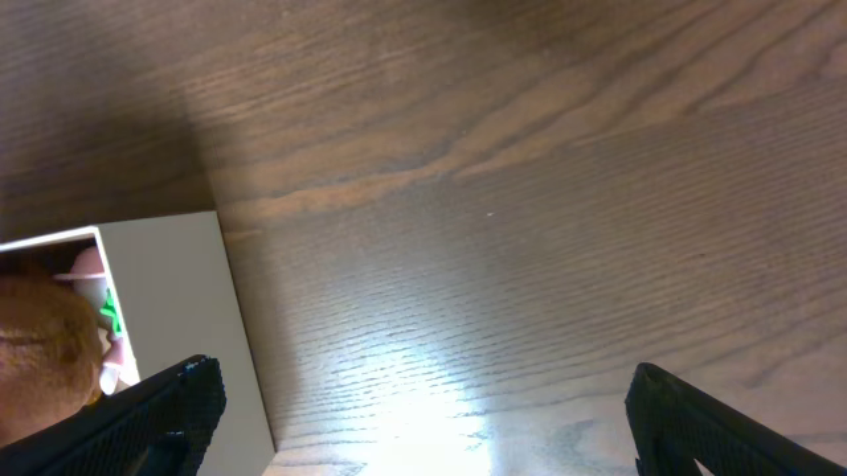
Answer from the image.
> The brown plush toy: still ahead of the fingertips after they advance 0.08 m in the direction they face?
[A] No
[B] Yes
[B]
> Which direction, left or right, aligns the end effector with the brown plush toy?
[A] right
[B] left
[B]
